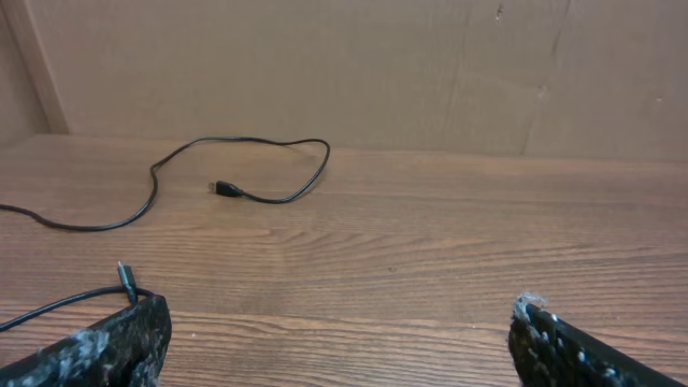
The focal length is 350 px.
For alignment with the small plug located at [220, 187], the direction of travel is left.
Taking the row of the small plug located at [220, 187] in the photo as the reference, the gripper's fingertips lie below it.
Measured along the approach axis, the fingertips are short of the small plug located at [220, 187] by 0.348 m.
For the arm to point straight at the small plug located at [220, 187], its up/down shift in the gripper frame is 0.123 m down.
